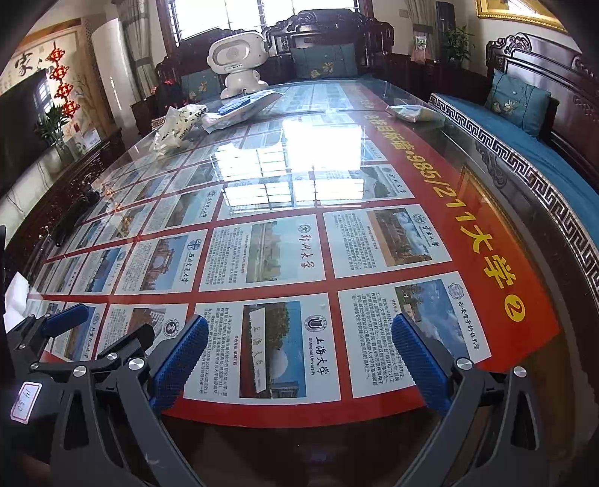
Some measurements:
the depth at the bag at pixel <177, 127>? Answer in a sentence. It's 39.6 centimeters away.
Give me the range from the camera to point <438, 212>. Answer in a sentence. Point <438, 212> sits about 19.2 centimeters away.
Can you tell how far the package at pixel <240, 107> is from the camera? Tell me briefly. 43.4 centimeters.
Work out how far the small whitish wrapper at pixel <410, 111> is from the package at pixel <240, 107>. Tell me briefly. Around 35.9 centimeters.
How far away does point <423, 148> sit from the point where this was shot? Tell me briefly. Depth: 29.0 centimeters.
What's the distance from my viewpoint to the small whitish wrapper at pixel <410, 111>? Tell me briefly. Depth: 36.7 centimeters.
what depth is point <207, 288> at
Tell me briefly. Close to 16.5 centimeters.
